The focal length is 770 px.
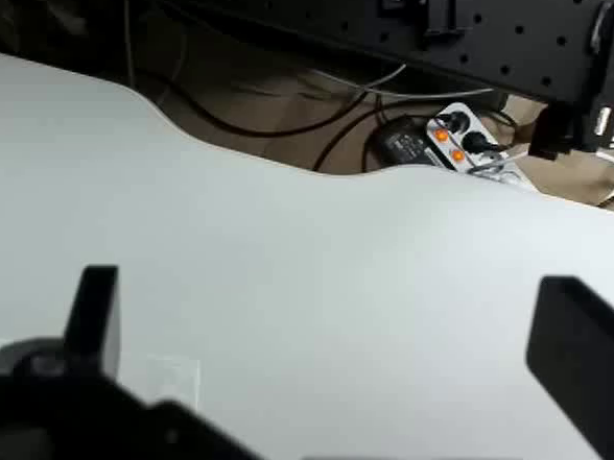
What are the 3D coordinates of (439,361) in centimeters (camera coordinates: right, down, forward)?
(10.3, 10.5, 64.1)

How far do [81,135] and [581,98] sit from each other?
0.402 meters

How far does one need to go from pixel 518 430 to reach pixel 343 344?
149 millimetres

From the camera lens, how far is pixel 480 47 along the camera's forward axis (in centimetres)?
62.3

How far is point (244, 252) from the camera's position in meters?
0.645

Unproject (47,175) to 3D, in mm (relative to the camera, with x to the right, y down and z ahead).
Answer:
(-229, -48, 652)

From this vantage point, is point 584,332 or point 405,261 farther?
point 405,261

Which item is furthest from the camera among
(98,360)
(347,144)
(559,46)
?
(347,144)

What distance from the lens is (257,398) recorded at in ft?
2.152

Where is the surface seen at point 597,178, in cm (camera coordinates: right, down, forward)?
(44.8, -8.2, 129.1)

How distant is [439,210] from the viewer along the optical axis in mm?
631

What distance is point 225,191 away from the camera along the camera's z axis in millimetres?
642

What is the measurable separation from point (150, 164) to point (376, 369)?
254 millimetres

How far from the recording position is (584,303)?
0.152 meters

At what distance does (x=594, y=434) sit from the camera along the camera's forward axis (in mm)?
147

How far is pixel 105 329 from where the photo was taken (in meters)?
0.128

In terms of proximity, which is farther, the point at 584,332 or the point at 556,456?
the point at 556,456

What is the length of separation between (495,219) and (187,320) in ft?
0.863

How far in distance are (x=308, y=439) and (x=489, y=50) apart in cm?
34.7

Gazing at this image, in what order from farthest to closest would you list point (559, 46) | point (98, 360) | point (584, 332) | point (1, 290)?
point (1, 290) > point (559, 46) > point (584, 332) > point (98, 360)

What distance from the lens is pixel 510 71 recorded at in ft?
2.049

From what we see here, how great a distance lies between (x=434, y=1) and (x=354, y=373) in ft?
0.998
